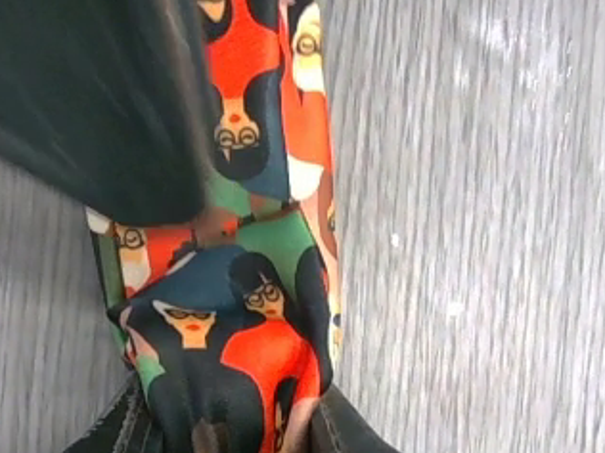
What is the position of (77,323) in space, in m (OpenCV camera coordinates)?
(-0.046, 0.020, 0.149)

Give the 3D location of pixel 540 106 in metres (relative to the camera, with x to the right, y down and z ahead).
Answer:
(0.048, -0.024, 0.160)

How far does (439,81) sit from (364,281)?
4.4 centimetres

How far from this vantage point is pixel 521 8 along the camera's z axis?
0.16 meters

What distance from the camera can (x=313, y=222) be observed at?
0.432ft

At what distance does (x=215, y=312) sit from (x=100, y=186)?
31mm

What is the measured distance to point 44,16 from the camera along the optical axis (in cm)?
9.5

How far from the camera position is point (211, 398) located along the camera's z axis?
0.397 feet

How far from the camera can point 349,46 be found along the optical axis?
0.517ft

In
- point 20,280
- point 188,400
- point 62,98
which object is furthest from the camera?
point 20,280

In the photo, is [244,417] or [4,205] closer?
[244,417]

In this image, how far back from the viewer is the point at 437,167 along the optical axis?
0.16 m

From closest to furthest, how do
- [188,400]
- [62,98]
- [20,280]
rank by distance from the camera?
[62,98], [188,400], [20,280]

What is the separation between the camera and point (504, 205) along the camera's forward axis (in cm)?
15.7

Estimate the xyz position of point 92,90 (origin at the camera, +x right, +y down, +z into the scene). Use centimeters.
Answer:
(-2.8, -1.8, 10.1)

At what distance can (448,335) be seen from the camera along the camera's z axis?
6.07 inches

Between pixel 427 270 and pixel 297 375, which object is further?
pixel 427 270

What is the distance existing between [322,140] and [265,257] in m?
0.02

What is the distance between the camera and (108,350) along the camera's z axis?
0.487ft

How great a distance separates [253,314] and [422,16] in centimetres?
7.3

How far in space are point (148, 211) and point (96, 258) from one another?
0.085ft

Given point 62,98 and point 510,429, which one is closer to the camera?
point 62,98
